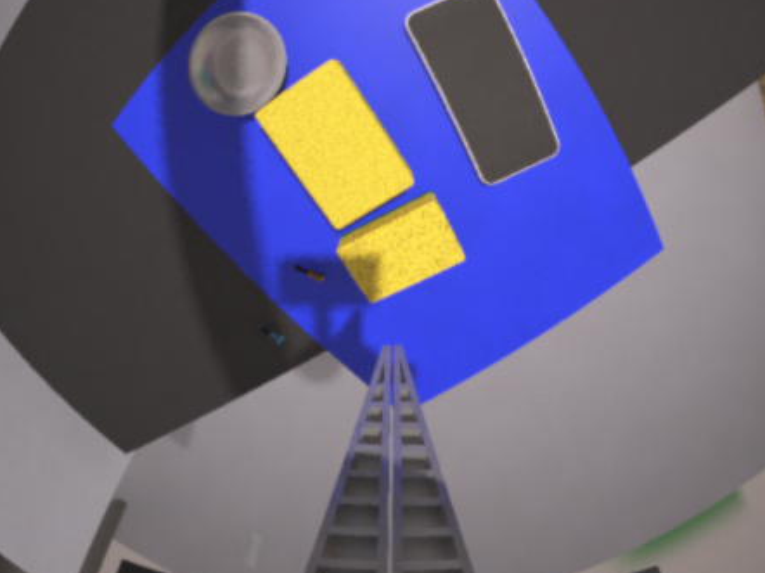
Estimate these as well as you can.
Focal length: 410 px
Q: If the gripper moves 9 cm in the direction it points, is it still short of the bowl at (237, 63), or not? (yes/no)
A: yes
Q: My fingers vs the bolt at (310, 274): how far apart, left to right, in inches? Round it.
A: Close to 3 in left.
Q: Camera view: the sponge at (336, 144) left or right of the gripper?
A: Left, I think.
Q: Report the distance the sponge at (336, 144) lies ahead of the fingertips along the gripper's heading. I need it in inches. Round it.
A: Estimated 7 in.
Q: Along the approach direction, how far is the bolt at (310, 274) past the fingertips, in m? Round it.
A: I'd say 0.20 m.
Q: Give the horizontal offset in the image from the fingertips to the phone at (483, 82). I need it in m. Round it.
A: 0.07 m right or so.
